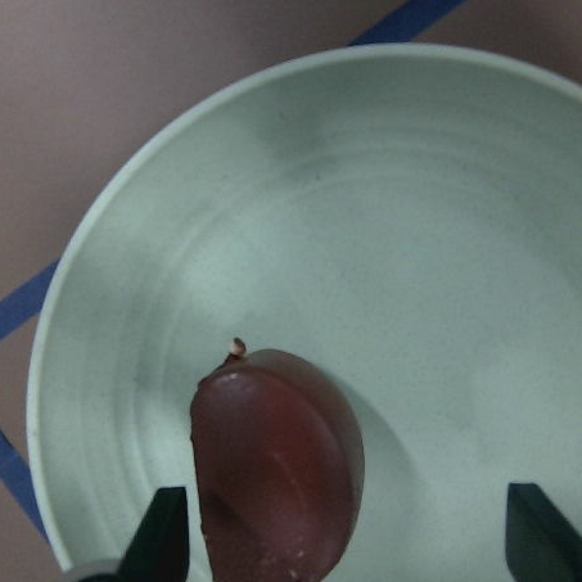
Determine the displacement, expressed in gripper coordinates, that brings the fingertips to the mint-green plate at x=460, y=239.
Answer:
Shift 0.036 meters to the right, 0.071 meters up and 0.022 meters forward.
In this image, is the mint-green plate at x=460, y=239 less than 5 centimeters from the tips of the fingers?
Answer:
No.
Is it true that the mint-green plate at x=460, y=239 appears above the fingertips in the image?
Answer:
Yes.
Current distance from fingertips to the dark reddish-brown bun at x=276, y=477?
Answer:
Close to 0.027 meters.
